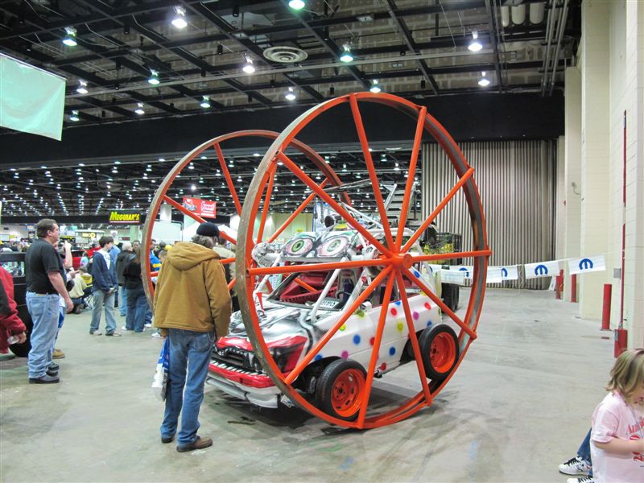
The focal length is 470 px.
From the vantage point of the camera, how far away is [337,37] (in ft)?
44.1

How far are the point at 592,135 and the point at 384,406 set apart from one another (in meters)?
9.47

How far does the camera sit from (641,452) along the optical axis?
2.35m

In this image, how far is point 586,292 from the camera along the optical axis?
1138 cm

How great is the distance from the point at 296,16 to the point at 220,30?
229 centimetres

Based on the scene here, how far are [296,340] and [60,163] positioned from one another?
21.5m

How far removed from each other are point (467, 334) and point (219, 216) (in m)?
50.0

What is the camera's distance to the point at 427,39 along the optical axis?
44.7 ft

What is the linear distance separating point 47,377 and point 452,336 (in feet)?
16.2

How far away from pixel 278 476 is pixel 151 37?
1224 cm

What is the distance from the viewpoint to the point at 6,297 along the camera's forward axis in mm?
4758

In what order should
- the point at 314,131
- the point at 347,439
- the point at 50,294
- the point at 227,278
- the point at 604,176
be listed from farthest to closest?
the point at 314,131 → the point at 604,176 → the point at 227,278 → the point at 50,294 → the point at 347,439

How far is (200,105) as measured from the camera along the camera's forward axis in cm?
1908

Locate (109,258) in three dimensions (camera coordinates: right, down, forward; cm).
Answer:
(-449, 35, 998)

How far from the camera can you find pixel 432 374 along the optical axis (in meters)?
5.15

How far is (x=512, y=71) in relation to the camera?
51.3 feet

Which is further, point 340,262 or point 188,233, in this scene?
point 188,233

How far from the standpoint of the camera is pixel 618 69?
991 cm

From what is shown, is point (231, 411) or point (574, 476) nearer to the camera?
point (574, 476)

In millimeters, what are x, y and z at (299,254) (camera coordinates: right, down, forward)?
(-256, 148, 5254)

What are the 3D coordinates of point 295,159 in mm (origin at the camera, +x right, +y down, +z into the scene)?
(-1322, -4129, 23828)

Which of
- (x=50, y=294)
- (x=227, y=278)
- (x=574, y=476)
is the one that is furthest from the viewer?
(x=227, y=278)
